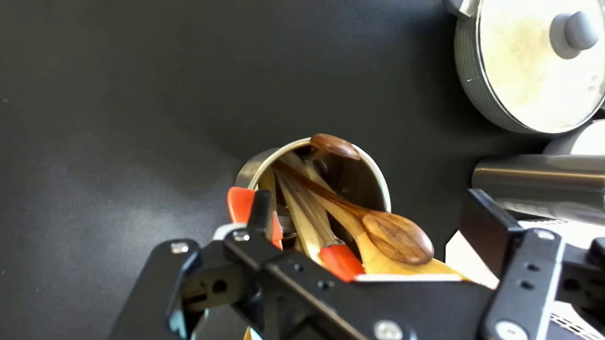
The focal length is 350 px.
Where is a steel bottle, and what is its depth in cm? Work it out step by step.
Location: (543, 186)
Opposite edges: (537, 215), (538, 154)
Size in the image = sqrt((538 - 537)^2 + (215 - 154)^2) = 61 px
Real size ≈ 8.4 cm
Depth = focal length * real size / size in the image = 350 * 8.4 / 61 = 48.2 cm
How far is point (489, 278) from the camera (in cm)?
47.2
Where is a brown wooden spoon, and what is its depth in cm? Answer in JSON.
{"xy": [399, 238], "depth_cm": 30.6}
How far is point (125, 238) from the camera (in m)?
0.416
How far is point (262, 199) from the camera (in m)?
0.144
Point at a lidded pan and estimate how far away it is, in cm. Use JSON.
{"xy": [524, 66], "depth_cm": 51.1}
